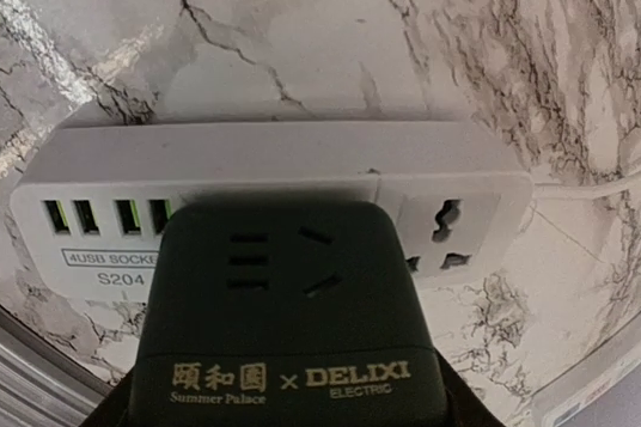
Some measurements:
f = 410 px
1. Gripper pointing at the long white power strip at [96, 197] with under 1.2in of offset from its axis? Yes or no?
No
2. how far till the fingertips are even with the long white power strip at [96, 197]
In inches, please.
1.0in in the pointing direction.
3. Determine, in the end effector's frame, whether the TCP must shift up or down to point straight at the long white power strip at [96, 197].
The gripper should go up.
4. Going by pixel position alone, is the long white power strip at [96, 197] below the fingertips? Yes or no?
No.
